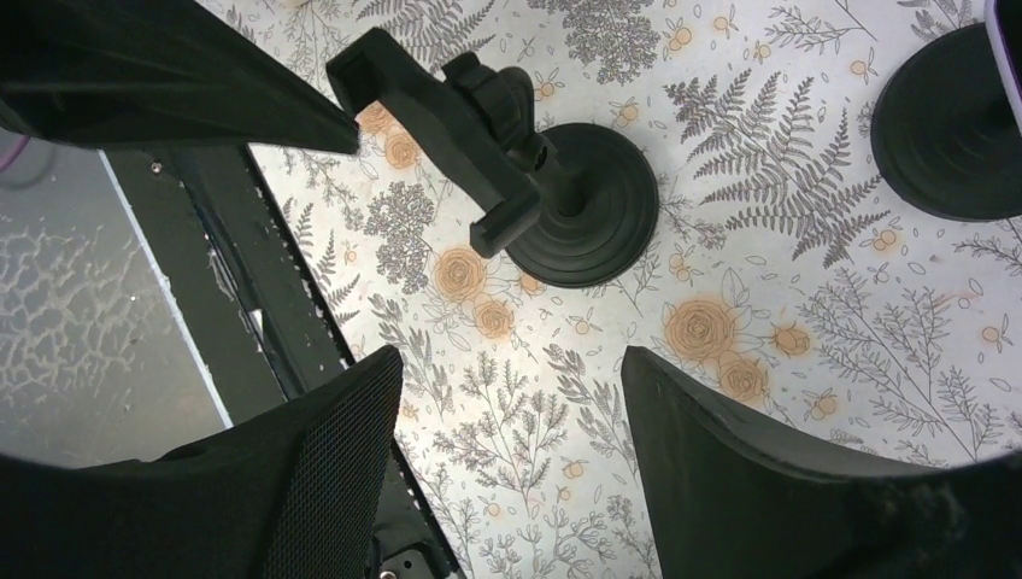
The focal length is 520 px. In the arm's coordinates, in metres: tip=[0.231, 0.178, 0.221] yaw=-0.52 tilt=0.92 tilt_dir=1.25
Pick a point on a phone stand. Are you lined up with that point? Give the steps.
Phone stand: pixel (945, 132)
Where the gripper would land if lowered vertically: (598, 328)
Gap right in the picture ~ 0.199 m
Gap up in the picture ~ 0.112 m
Picture right, in the arm's axes = (cos(yaw), sin(yaw)) = (cos(-0.52), sin(-0.52)) = (0.868, -0.497)
Picture up, in the arm's axes = (-sin(yaw), cos(yaw)) = (0.497, 0.868)
Move = gap right * picture right + gap up * picture up = 0.199 * (0.868, -0.497) + 0.112 * (0.497, 0.868) = (0.228, -0.002) m
New position = tip + move = (0.231, 0.178) + (0.228, -0.002) = (0.459, 0.176) m
Distance to move = sqrt(0.228**2 + (-0.002)**2) = 0.228 m
Lined up (within 0.02 m)? 0.228 >= 0.02, so no
